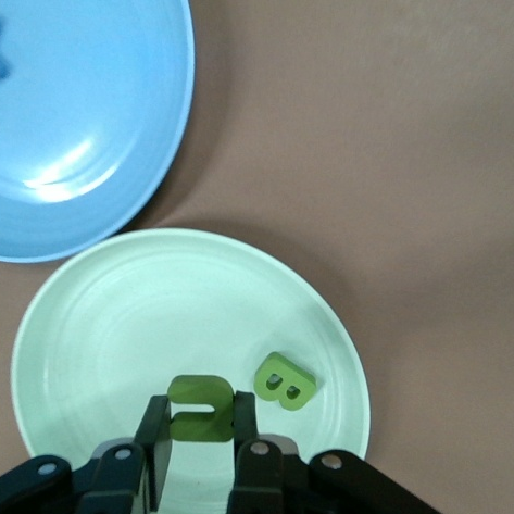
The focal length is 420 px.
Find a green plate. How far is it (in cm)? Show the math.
Pixel: (153, 306)
Opposite edges: (14, 351), (351, 341)
Apparent size = sqrt((351 - 14)^2 + (351 - 341)^2) = 337 px
Physical size ≈ 18.2 cm
Distance = focal length * physical size / apparent size = 420 * 18.2 / 337 = 22.7 cm
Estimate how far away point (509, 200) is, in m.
0.205
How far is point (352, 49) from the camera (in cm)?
20.3
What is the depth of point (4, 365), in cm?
27.2
